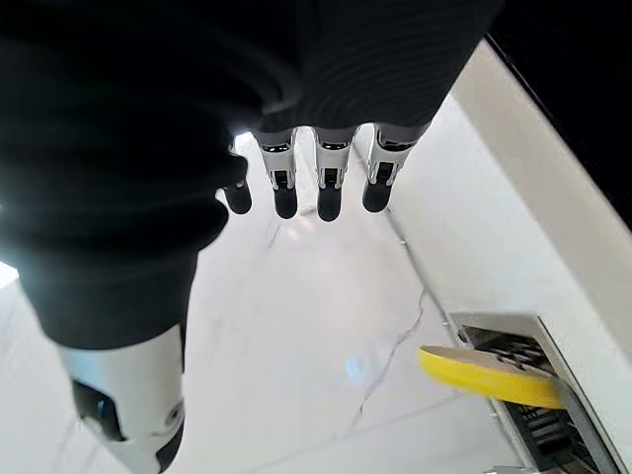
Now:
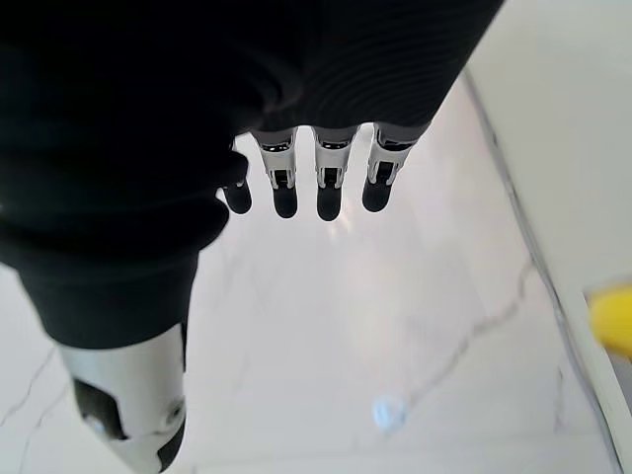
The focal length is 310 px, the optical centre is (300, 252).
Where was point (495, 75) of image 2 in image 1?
hidden
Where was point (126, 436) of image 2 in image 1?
on the gripper
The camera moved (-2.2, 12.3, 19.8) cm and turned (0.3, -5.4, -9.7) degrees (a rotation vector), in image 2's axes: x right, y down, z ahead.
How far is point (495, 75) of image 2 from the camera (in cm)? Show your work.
In image 1: hidden, so can't triangulate
Estimated depth ≈ 51.2 cm
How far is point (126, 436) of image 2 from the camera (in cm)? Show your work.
In image 1: it moves with the camera, so can't triangulate
Estimated depth ≈ 6.6 cm
